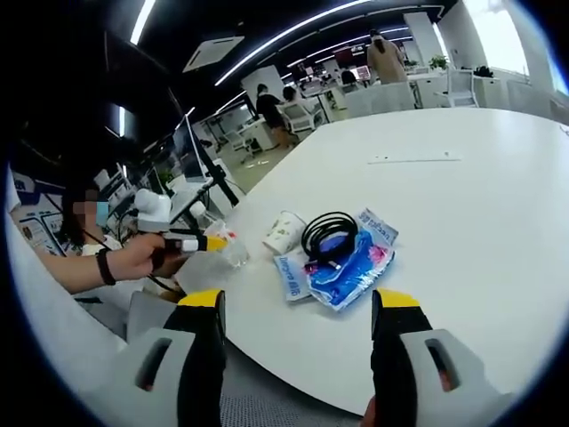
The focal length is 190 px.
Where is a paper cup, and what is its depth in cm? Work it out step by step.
Position in the image: (285, 235)
Opposite edges: (274, 252), (297, 215)
Span in pixels = √((297 - 274)² + (252 - 215)²) = 44 px
True span ≈ 8.6 cm
Depth = focal length · true span / span in pixels = 190 · 8.6 / 44 = 37.1 cm
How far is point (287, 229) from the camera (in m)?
0.365
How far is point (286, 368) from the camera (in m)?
0.193
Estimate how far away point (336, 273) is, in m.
0.261
